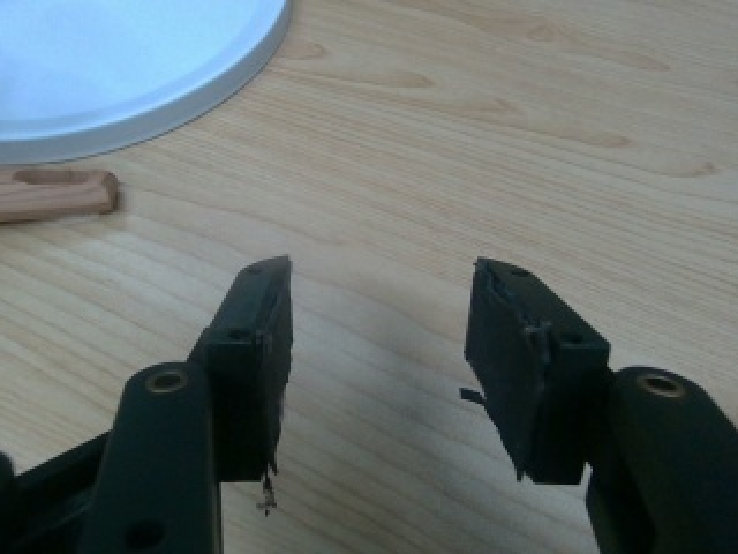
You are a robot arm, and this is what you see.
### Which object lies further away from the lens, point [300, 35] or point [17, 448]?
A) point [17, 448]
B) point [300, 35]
B) point [300, 35]

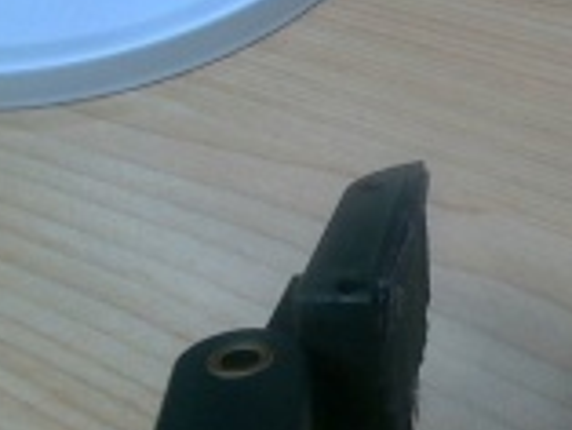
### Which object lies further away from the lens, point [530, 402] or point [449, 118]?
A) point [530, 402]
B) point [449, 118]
B) point [449, 118]

